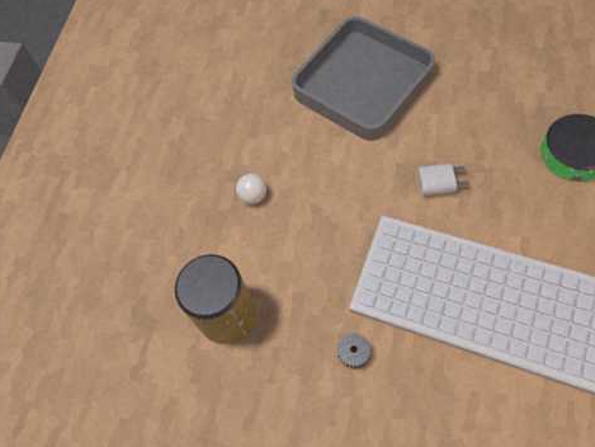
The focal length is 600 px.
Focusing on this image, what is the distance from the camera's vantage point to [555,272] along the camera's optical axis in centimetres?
70.8

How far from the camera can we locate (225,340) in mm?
708

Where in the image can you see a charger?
(439, 179)

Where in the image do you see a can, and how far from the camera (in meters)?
(580, 147), 0.754 meters

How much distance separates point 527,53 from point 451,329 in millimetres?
432

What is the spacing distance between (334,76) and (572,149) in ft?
1.10

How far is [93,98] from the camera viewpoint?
0.91 m

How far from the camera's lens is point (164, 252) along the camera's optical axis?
2.579 feet

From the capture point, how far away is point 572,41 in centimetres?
86.9

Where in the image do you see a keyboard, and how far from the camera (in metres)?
[576,330], 0.678 metres

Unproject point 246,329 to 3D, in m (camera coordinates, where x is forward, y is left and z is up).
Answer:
(0.711, 0.060, -0.125)

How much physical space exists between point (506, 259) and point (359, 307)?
0.599 feet

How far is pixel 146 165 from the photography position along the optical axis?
848mm

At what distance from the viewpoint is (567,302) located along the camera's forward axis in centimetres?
69.2

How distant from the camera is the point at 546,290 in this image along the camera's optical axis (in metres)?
0.70

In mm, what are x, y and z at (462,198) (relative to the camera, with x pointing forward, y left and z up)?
(778, -211, 32)
